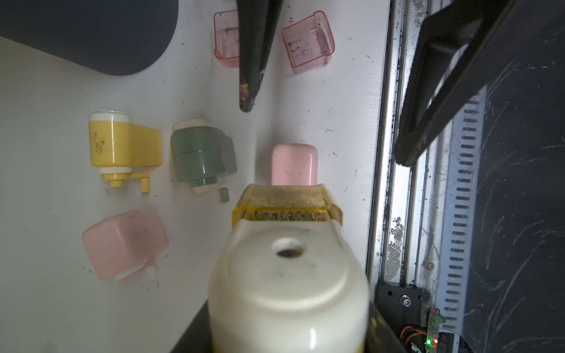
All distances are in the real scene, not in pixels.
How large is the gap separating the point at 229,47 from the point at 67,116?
27.8 centimetres

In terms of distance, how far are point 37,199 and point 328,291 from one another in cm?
51.7

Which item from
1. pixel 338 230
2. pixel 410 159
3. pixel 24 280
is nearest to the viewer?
pixel 338 230

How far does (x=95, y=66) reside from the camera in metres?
0.308

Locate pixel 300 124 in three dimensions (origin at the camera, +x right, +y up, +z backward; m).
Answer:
(0.027, 0.070, -0.321)

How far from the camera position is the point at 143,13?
0.912ft

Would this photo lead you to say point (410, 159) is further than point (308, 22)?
No

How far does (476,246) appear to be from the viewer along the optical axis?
0.298 m

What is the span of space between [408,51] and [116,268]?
1.497ft

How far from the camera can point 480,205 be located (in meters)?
0.295

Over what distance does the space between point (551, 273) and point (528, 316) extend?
60mm

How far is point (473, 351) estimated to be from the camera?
305mm

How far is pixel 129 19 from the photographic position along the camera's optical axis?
267mm

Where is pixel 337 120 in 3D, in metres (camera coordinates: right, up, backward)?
(0.078, 0.075, -0.315)

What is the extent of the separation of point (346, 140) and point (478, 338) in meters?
0.309

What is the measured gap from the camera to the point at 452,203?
0.300m

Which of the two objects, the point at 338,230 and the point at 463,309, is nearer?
the point at 338,230

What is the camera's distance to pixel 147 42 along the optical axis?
0.305m

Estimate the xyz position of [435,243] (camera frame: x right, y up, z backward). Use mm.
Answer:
(210, -86, -305)

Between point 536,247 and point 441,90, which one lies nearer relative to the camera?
point 441,90

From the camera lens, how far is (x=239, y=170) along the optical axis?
33.4cm

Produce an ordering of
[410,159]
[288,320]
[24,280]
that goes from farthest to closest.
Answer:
[24,280] > [410,159] > [288,320]

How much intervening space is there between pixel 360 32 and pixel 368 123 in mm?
118
